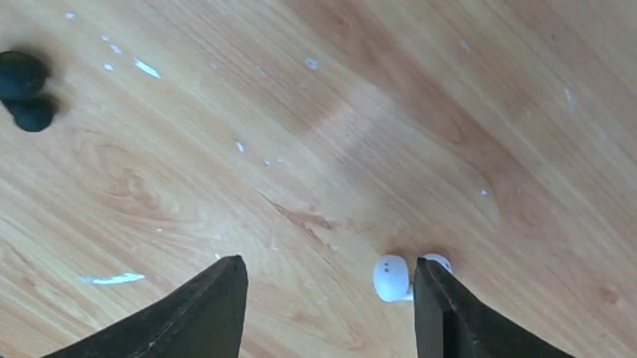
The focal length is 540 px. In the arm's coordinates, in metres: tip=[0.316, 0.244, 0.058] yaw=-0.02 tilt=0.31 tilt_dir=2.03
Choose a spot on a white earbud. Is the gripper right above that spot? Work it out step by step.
White earbud: at (391, 282)
Going straight down, the gripper lands at: (346, 186)
Error right in the picture ≈ 0.018 m
Error up in the picture ≈ -0.039 m
Picture right, in the arm's axes = (cos(yaw), sin(yaw)) = (cos(-0.02), sin(-0.02)) = (1.000, -0.020)
Picture up, in the arm's axes = (-sin(yaw), cos(yaw)) = (0.020, 1.000)
Move = error right * picture right + error up * picture up = 0.018 * (1.000, -0.020) + (-0.039) * (0.020, 1.000) = (0.017, -0.039) m
New position = tip + move = (0.316, 0.244) + (0.017, -0.039) = (0.333, 0.205) m
Length of the move = sqrt(0.017^2 + (-0.039)^2) = 0.043 m
Lined up (within 0.02 m)? 0.043 >= 0.02, so no
